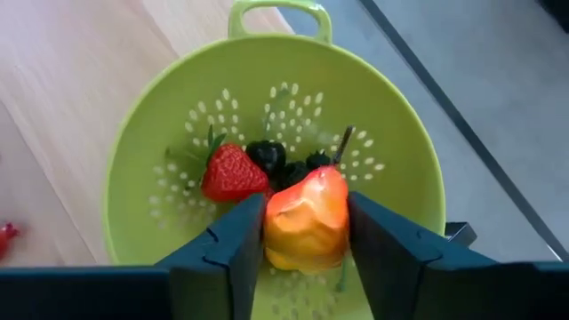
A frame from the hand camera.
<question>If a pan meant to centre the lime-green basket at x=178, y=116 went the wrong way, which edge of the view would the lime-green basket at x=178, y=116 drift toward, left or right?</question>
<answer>Left</answer>
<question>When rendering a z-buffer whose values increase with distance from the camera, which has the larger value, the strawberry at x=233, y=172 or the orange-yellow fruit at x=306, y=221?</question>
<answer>The strawberry</answer>
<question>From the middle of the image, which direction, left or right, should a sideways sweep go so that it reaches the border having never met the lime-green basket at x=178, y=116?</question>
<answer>Right</answer>
